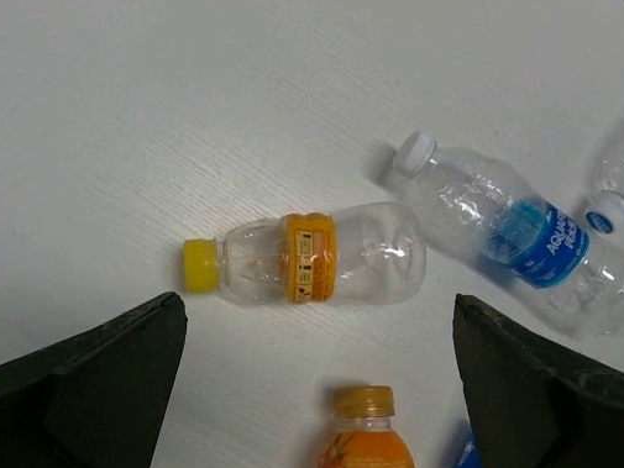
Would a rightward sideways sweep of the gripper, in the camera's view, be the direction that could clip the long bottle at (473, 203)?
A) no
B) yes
B) yes
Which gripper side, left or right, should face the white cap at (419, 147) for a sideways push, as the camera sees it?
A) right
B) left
A) right
